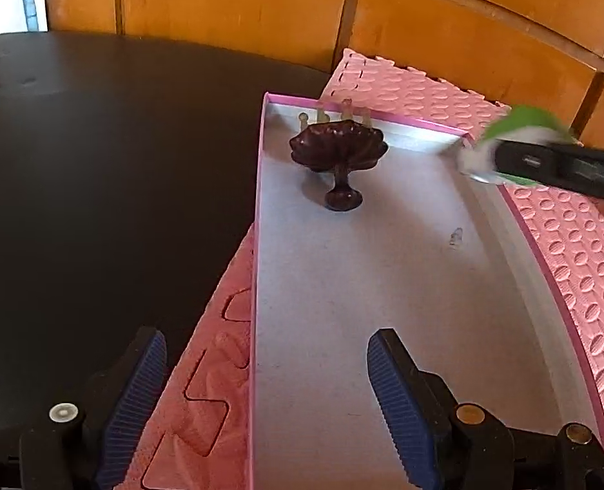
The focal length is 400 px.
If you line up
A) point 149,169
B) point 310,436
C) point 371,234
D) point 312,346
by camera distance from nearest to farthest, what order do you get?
point 310,436 < point 312,346 < point 371,234 < point 149,169

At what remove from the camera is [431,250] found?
0.833ft

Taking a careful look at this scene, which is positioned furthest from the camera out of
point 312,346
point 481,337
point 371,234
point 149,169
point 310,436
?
point 149,169

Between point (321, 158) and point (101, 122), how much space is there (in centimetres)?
24.0

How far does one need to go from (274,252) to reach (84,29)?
66.1cm

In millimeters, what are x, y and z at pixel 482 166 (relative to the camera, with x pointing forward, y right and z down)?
(212, 106, -44)

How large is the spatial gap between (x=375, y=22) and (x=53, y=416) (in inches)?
21.78

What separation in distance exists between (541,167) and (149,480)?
225mm

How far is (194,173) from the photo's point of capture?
29.9 cm

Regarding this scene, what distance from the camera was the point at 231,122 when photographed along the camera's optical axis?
0.366m

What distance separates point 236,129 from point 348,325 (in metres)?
0.230

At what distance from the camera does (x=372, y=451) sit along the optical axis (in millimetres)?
159

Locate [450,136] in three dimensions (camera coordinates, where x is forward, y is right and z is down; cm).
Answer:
(32.9, 13.5, -9.5)

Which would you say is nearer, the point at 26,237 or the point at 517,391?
the point at 517,391

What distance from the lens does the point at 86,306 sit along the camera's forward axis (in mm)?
201

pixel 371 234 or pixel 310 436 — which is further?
pixel 371 234

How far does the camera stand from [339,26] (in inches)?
19.37

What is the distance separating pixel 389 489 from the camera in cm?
14.8

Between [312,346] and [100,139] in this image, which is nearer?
[312,346]

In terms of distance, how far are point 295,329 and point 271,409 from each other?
0.044 metres

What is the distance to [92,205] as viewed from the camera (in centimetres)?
26.2

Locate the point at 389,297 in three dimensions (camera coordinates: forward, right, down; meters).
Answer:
(0.221, 0.050, 0.030)

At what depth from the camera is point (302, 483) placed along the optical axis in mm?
145
